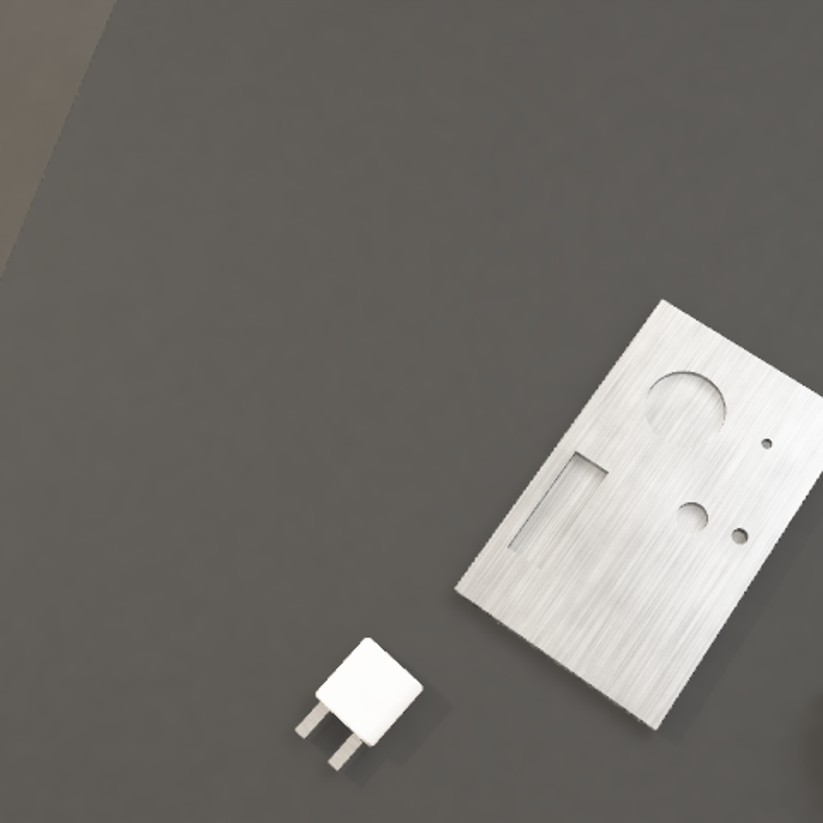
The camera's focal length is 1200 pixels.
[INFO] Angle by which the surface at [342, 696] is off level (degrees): 0
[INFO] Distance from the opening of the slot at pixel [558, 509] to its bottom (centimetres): 0.6
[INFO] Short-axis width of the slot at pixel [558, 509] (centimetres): 2.0
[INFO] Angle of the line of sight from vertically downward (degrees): 20
